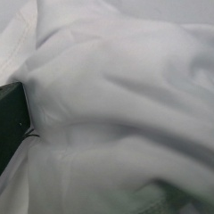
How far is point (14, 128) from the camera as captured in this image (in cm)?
8.1

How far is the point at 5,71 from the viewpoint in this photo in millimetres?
94

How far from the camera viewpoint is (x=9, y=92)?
7.8 centimetres

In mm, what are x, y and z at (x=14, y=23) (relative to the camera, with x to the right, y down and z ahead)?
(-49, -44, 104)

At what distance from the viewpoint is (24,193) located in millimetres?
98

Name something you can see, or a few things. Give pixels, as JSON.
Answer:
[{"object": "cloth", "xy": [137, 110]}]

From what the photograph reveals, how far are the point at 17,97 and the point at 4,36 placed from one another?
0.040 meters

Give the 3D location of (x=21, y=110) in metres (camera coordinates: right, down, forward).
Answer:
(-0.038, 0.001, 0.086)

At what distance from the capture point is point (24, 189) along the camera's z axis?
0.099 m

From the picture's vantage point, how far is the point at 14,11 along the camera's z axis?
6.21 inches

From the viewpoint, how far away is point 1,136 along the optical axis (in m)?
0.072

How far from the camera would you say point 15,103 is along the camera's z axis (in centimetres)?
8.1
